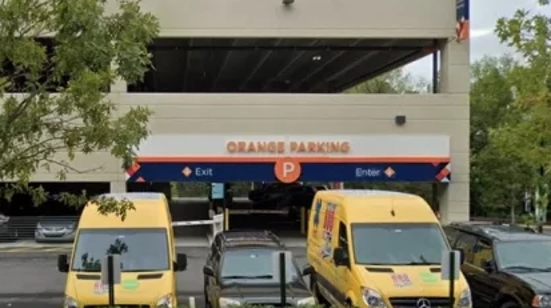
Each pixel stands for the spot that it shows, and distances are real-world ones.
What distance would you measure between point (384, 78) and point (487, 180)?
18.3 meters

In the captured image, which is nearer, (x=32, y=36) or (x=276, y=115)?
(x=32, y=36)

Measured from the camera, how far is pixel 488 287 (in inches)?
481

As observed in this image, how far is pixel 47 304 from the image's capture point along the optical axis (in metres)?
14.1

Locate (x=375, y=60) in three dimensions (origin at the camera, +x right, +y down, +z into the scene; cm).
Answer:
(475, -451, 3461)

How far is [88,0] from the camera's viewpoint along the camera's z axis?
8196 mm

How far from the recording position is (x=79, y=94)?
27.3 ft

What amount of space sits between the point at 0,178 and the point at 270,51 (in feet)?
79.2

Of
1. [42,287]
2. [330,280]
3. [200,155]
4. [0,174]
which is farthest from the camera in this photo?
[200,155]

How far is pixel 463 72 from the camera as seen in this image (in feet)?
89.6

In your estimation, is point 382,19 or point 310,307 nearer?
point 310,307

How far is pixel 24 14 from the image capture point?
826 centimetres

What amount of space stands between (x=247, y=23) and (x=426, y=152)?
836cm

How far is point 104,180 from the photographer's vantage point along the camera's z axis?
2571cm

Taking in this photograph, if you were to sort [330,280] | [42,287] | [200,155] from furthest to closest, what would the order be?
[200,155]
[42,287]
[330,280]

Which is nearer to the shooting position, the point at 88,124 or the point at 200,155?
the point at 88,124

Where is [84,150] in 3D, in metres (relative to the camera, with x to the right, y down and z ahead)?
(-2.56, -0.05, 9.09)

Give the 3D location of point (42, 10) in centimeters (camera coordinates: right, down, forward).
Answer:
(-293, -180, 852)

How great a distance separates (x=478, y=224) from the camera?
1445 cm

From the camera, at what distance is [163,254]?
1040cm

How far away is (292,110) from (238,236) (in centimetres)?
1396

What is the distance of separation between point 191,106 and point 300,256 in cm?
754

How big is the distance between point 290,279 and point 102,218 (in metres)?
3.22
